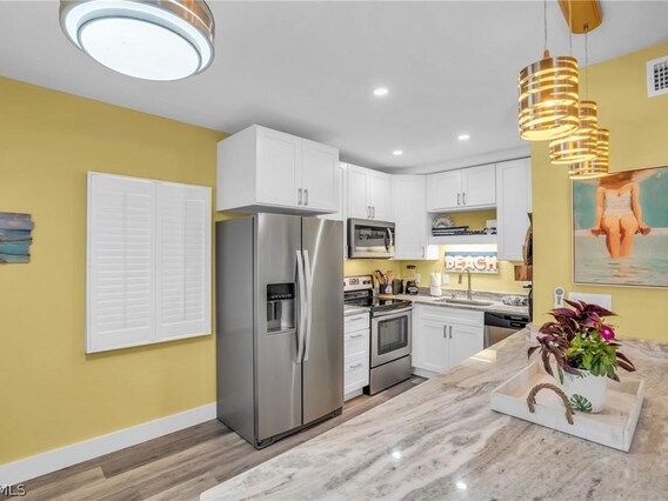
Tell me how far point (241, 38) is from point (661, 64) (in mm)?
2206

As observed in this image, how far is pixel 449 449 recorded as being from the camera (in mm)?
1021

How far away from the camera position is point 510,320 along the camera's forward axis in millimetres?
3440

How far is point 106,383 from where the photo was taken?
2529 mm

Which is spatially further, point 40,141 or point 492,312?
point 492,312

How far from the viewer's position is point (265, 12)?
5.26ft

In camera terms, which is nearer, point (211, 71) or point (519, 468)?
point (519, 468)

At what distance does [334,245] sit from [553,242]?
1.67 metres

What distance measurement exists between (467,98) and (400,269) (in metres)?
2.81

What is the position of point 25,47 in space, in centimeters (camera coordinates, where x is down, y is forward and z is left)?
(-111, 183, 169)

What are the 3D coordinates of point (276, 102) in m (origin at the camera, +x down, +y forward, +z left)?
(-1.10, 2.58, 0.43)

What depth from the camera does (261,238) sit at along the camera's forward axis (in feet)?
8.81

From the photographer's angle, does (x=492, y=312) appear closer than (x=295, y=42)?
No

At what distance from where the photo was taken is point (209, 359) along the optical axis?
10.3ft

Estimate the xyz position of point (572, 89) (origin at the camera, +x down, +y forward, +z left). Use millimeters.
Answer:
(-475, 1065, -701)

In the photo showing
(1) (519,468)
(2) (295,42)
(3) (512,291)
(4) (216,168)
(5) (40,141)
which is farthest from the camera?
(3) (512,291)

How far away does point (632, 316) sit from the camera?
2.00m

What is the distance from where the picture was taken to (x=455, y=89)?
244 centimetres

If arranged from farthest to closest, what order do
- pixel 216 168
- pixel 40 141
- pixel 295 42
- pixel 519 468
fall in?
pixel 216 168 → pixel 40 141 → pixel 295 42 → pixel 519 468

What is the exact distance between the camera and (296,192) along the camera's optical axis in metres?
3.02

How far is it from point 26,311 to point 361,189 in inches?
126

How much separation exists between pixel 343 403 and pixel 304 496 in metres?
2.85

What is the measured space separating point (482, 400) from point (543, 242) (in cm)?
136
